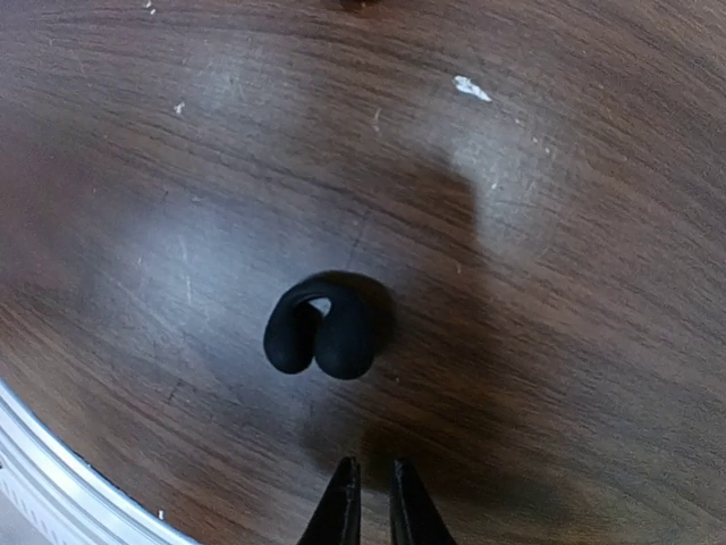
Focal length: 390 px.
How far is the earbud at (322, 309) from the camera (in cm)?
9.1
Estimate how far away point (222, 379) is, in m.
0.104
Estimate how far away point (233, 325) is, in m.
0.100
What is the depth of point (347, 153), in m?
0.087
